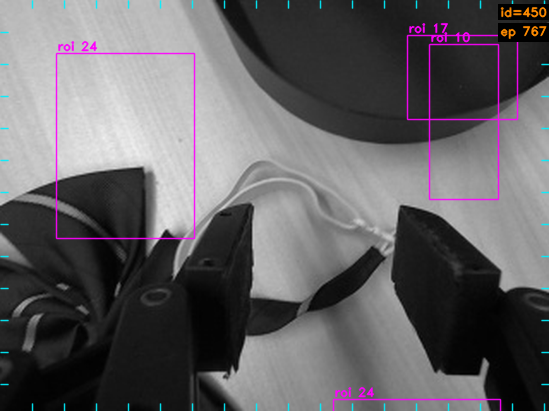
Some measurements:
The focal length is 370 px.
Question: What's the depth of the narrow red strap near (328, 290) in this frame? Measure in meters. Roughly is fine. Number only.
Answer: 0.15

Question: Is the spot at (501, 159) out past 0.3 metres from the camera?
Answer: No

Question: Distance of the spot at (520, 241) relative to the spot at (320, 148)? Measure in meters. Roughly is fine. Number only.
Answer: 0.09

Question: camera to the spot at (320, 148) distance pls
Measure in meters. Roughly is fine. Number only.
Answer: 0.16

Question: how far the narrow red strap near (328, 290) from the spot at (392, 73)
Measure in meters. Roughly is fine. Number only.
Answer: 0.10

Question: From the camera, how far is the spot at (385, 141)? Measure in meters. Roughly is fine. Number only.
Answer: 0.15

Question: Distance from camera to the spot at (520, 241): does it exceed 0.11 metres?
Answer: Yes

